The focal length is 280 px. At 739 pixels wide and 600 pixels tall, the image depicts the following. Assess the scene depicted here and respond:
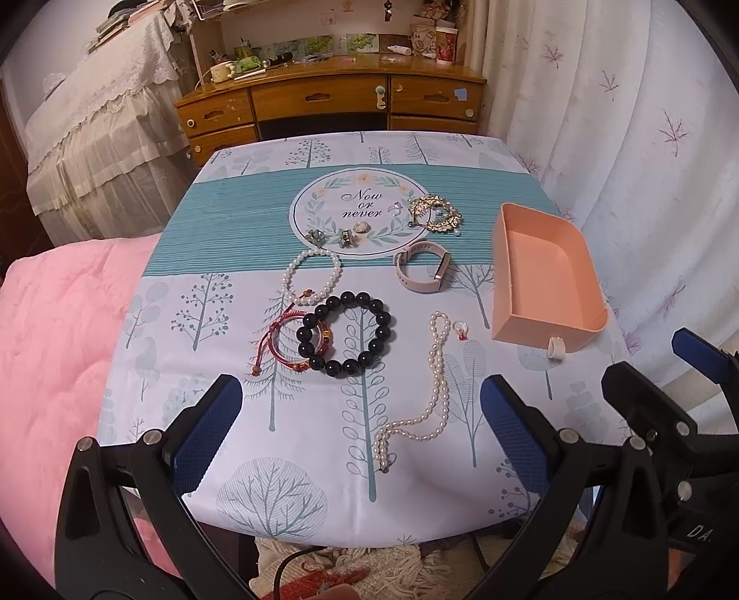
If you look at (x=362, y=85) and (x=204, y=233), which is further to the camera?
(x=362, y=85)

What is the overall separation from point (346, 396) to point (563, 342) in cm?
21.9

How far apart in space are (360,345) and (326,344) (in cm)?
3.3

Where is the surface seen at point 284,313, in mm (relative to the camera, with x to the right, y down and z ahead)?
(-81, 25, 288)

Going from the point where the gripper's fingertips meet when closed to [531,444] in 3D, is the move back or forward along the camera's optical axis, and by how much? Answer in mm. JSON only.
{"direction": "back", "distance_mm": 66}

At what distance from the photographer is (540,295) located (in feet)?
0.960

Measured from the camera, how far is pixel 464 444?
0.688 feet

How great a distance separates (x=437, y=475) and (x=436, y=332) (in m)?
0.139

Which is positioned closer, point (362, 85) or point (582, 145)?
point (582, 145)

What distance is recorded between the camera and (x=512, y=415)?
7.9 cm

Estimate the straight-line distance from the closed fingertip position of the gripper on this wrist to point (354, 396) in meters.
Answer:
0.126

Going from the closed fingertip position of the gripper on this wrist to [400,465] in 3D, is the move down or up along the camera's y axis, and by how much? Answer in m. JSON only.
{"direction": "down", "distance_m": 0.112}

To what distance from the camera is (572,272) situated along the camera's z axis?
309 millimetres

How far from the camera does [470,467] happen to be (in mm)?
197

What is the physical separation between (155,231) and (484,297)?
1529 millimetres

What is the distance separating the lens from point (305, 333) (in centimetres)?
25.8

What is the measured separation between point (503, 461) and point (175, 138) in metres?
1.444

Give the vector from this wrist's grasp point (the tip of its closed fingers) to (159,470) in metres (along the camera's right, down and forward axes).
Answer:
(-0.052, 0.012, -0.083)

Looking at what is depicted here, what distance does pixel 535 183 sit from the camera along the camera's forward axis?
1.421ft

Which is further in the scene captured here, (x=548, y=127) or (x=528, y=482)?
(x=548, y=127)

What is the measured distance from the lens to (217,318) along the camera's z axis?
0.949 ft

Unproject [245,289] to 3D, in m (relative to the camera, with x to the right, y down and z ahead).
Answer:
(-0.136, -0.001, 0.312)

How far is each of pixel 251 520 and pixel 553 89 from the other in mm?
920

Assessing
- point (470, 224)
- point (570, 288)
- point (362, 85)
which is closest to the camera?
point (570, 288)

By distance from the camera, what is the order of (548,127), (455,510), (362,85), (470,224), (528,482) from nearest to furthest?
(528,482) → (455,510) → (470,224) → (548,127) → (362,85)

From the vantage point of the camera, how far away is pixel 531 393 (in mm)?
229

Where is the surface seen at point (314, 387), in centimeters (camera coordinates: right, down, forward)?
(-4.3, 9.0, 24.6)
